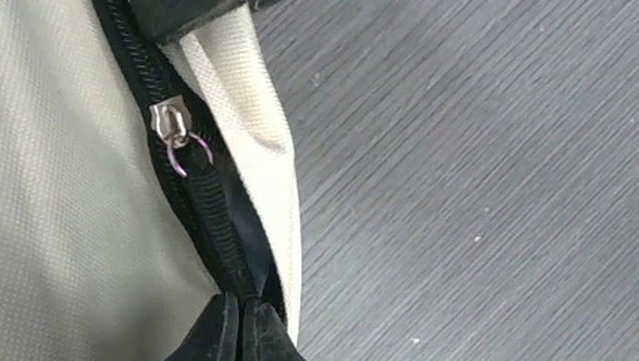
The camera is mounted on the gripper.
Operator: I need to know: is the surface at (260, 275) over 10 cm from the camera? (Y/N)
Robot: Y
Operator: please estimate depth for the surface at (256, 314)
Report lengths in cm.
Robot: Close to 13 cm.
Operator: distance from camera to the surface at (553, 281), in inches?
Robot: Around 10 in.
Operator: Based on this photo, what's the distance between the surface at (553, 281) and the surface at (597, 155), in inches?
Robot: 2 in
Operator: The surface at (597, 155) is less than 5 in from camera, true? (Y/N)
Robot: N
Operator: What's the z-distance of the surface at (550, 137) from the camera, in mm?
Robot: About 259 mm.
